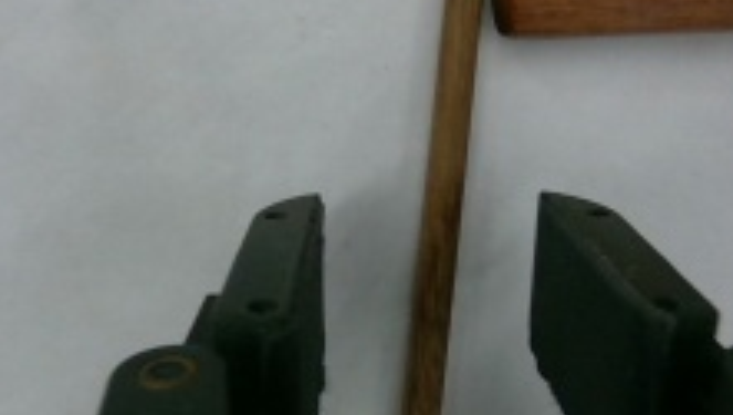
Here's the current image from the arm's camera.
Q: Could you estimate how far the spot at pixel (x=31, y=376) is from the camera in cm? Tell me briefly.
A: Its depth is about 12.6 centimeters.
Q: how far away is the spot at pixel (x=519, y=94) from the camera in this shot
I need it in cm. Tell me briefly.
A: It's about 12.2 centimeters away.
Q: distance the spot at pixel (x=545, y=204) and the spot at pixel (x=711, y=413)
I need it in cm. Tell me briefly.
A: Around 3.7 centimeters.
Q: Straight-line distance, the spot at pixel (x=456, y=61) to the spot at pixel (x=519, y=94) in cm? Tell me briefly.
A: Estimated: 1.2 centimeters.
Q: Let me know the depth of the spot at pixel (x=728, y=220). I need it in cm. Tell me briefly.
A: 12.5 centimeters from the camera.
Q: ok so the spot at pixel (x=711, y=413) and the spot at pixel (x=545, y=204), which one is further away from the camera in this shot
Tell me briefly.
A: Farther: the spot at pixel (x=545, y=204)
